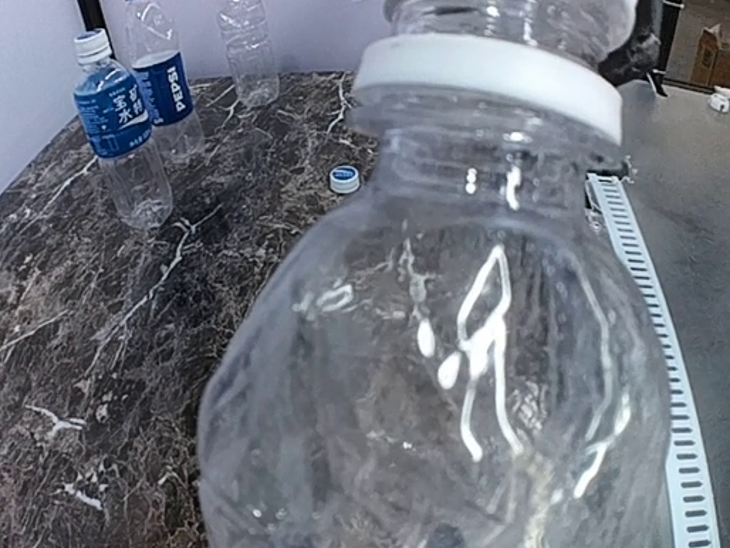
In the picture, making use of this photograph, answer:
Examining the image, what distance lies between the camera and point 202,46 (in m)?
0.798

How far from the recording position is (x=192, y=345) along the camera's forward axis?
0.375 m

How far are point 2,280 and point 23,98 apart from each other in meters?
0.374

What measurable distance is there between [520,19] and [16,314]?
519 mm

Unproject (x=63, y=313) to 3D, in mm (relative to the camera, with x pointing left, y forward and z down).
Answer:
(289, 405, 36)

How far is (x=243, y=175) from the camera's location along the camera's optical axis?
21.17 inches

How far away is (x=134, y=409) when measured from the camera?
0.333m

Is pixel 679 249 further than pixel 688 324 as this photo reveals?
Yes

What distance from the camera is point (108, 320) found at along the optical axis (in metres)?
0.397

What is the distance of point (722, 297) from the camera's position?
0.376 metres

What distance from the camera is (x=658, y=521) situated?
25.0 cm

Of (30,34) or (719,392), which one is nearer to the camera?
(719,392)

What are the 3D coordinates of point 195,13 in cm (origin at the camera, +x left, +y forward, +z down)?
(30.1, 75.1, -46.7)

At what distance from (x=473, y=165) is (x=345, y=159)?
50.3 centimetres

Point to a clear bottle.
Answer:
(442, 415)

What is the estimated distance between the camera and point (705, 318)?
361mm

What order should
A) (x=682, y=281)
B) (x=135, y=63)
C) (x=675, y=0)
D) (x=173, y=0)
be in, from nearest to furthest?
1. (x=682, y=281)
2. (x=135, y=63)
3. (x=675, y=0)
4. (x=173, y=0)

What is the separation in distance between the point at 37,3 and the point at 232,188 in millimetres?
549
